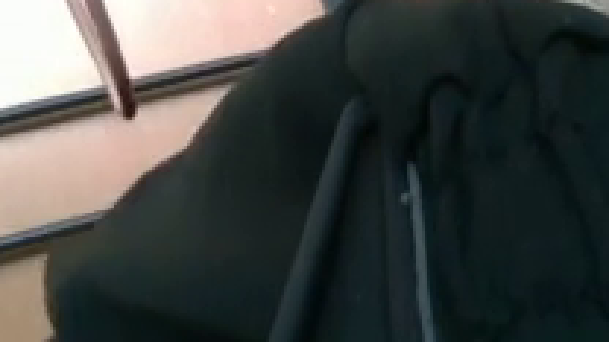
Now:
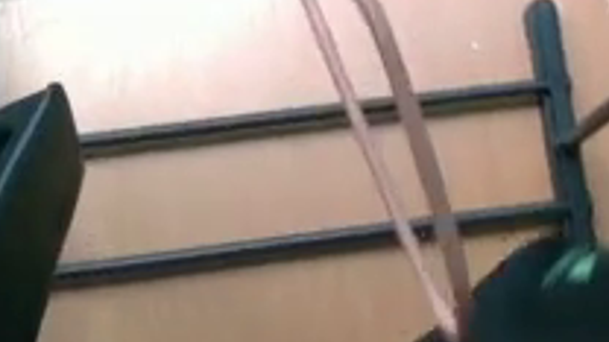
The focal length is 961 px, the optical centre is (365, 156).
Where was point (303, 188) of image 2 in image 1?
[121, 162]
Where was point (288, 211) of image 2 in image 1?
[109, 186]
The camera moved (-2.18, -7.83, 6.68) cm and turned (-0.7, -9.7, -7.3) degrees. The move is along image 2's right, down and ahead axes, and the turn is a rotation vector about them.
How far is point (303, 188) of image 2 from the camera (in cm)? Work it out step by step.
In image 1: (121, 162)
Lens distortion: small
With the camera's turn undone = (121, 162) rotated by (0.7, 9.7, 7.3) degrees = (290, 130)
Parallax in y = 130 - 188 = -58 px
Pixels from centre = 130 - 156 = -26 px
Depth = (focal length * move down - pixels from centre * move ahead) / parallax = (961 * (-7.83) - (-26) * 6.68) / (-58) = (-7524.63 - (-173.68)) / (-58) = -7350.95 / (-58) = 126.7 cm
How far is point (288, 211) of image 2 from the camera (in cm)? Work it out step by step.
In image 1: (109, 186)
Lens distortion: small
With the camera's turn undone = (109, 186) rotated by (0.7, 9.7, 7.3) degrees = (276, 152)
Parallax in y = 152 - 211 = -59 px
Pixels from centre = 152 - 156 = -4 px
Depth = (focal length * move down - pixels from centre * move ahead) / parallax = (961 * (-7.83) - (-4) * 6.68) / (-59) = (-7524.63 - (-26.72)) / (-59) = -7497.91 / (-59) = 127.1 cm
